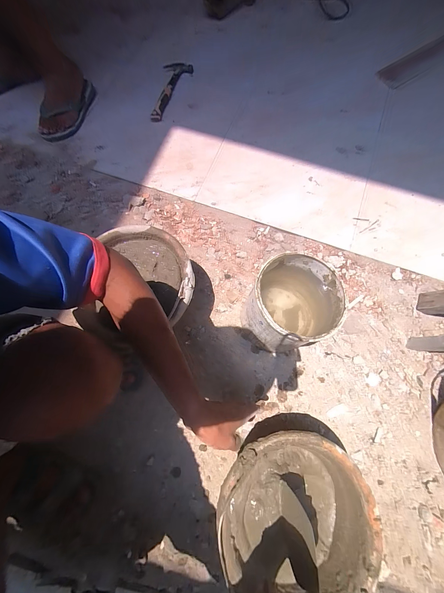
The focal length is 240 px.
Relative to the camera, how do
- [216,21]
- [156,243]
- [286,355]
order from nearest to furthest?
[156,243] < [286,355] < [216,21]

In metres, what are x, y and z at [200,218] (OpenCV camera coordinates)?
(-0.066, -0.239, 0.745)

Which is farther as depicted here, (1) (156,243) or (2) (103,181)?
(2) (103,181)

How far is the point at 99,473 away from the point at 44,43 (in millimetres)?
1229

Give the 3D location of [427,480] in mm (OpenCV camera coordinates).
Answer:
(439, 393, 519)

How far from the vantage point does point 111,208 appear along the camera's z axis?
2.407 feet

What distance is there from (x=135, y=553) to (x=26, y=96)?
129.2 centimetres

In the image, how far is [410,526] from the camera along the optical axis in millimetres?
496

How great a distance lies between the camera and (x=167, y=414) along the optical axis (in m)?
0.56

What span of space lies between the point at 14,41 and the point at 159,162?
51.3 centimetres

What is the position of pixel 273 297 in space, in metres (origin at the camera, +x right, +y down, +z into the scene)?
(0.130, 0.003, 0.615)

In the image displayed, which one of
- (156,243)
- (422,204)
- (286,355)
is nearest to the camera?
(156,243)

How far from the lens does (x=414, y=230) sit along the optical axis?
28.31 inches

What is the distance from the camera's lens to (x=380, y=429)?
0.56m

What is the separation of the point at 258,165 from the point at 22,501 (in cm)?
100.3

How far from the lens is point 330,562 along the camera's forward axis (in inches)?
15.96

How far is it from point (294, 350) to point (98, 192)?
741mm

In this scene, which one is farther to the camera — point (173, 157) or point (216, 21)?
point (216, 21)

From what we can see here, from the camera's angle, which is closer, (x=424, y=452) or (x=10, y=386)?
(x=10, y=386)

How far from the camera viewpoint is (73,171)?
774 mm

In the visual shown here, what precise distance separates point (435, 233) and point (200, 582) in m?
1.03

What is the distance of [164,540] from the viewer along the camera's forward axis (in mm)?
501

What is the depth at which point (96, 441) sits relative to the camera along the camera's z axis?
52.5 centimetres
